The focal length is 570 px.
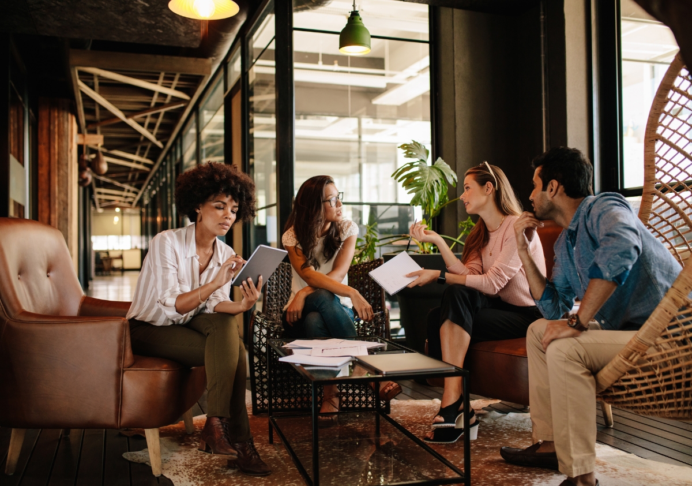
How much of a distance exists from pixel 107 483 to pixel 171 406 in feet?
1.07

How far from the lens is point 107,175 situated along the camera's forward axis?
17.2 m

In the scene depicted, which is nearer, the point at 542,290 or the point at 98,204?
the point at 542,290

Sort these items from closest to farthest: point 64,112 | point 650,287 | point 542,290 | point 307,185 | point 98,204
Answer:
point 650,287, point 542,290, point 307,185, point 64,112, point 98,204

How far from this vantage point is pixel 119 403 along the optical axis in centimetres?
203

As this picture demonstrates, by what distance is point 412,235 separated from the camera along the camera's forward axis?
8.98 feet

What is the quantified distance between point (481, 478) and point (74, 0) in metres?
4.01

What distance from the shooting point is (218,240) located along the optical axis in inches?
102

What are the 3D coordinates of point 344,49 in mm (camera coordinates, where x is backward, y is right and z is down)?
(-3770, -10, -1286)

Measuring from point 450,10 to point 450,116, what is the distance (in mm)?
793

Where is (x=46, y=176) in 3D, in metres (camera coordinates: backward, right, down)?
(-7.39, -3.91, -0.86)

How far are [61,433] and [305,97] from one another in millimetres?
2836

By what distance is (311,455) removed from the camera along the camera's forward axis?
2238 mm

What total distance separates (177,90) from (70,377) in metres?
6.61

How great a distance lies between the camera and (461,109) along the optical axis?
4133 millimetres

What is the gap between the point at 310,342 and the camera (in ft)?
7.16

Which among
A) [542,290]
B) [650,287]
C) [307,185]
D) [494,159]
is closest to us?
[650,287]

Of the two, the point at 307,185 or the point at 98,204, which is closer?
the point at 307,185

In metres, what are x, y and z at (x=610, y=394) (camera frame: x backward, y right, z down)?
(-1.77, 0.83, 0.47)

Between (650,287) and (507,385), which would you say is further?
(507,385)

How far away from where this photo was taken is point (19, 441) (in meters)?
2.09

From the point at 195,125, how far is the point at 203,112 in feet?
2.16

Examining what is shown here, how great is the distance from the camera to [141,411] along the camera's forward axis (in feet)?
6.69
